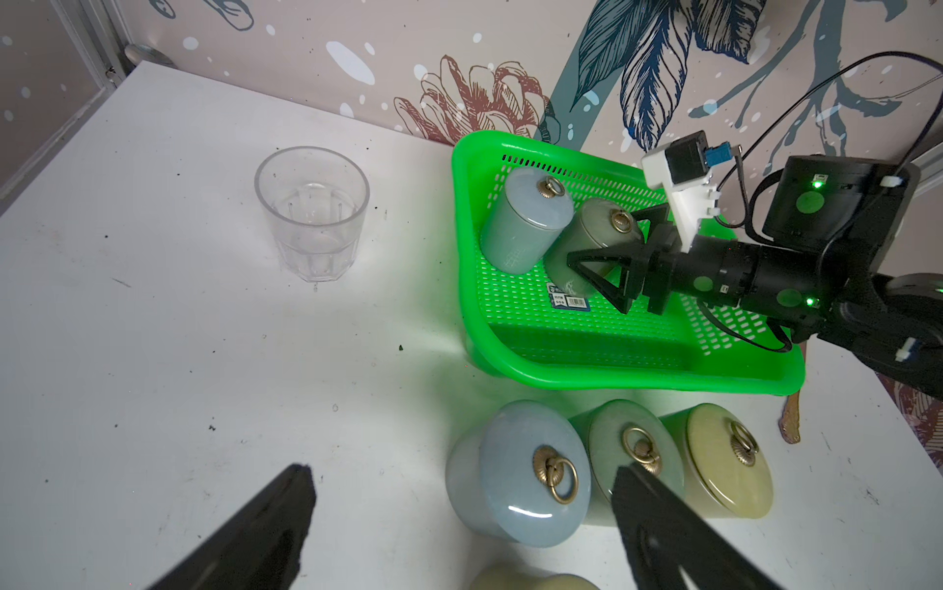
What advance is still needed to bring the fingertips level with the sage-green canister at <593, 232>? Give it in m. Answer: Approx. 0.255 m.
The sage-green canister at <593, 232> sits on which side of the fingers, left or right? Answer: Right.
